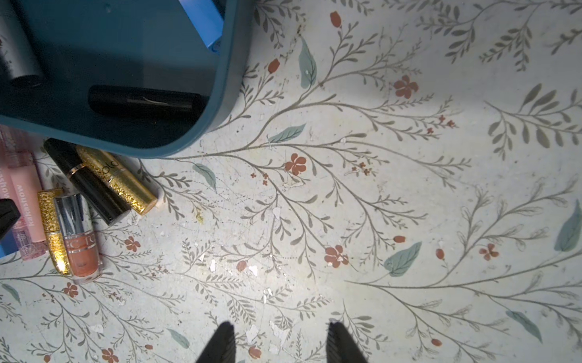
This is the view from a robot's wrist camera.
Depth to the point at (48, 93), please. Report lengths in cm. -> Somewhere near 21.1 cm.
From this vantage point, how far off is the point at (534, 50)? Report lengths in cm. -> Close to 17.4 cm.
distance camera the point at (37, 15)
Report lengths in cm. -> It's about 20.4 cm away.
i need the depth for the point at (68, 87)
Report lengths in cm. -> 21.1 cm, roughly.
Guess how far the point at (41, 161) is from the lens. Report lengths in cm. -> It's about 23.4 cm away.
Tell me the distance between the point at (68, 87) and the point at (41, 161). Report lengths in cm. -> They're about 7.3 cm apart.
